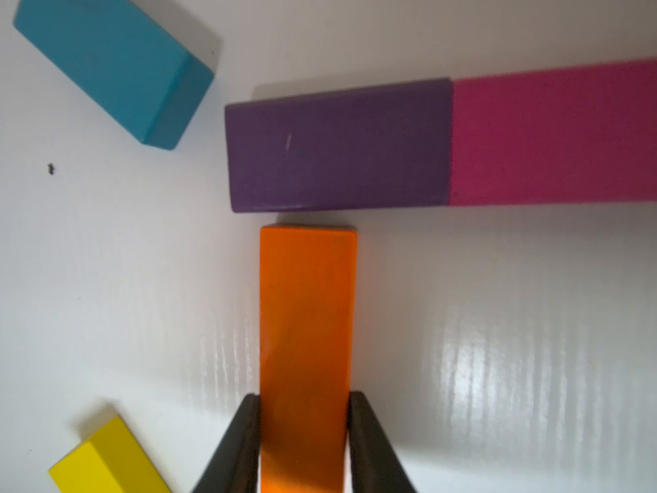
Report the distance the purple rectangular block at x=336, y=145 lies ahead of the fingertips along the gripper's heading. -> 1.9 centimetres
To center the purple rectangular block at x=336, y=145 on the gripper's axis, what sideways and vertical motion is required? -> 1.0 centimetres to the right, 7.7 centimetres up
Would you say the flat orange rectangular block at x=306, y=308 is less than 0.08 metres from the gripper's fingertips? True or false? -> True
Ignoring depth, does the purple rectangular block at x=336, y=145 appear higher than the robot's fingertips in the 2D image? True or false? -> True
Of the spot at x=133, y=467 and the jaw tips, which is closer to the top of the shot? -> The jaw tips
